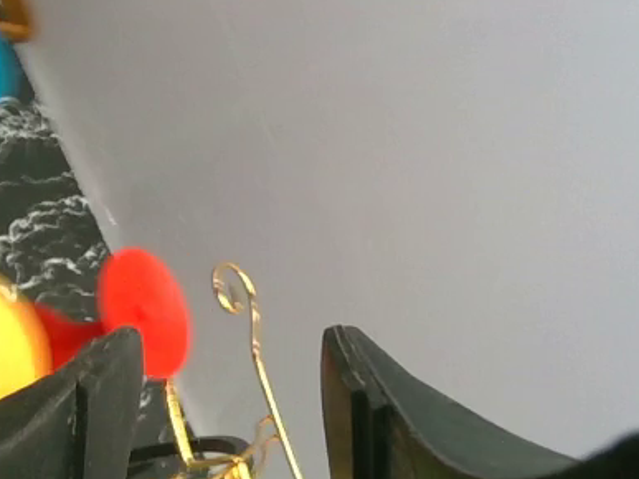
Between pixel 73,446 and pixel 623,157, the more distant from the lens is pixel 623,157.
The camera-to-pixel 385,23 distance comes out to 67.6 centimeters.
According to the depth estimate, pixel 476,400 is 73.8 centimeters from the camera.
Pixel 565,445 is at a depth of 72.2 centimeters.
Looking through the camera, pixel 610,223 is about 66.2 centimeters away.
